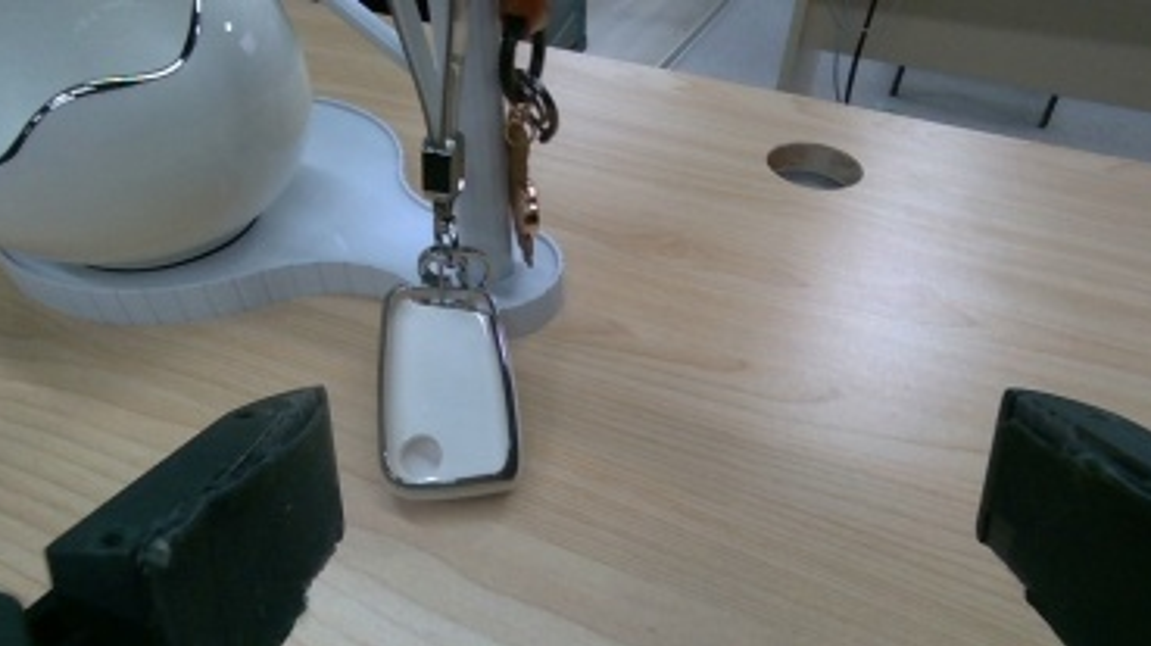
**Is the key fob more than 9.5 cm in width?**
No.

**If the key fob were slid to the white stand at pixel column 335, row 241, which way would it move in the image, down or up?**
up

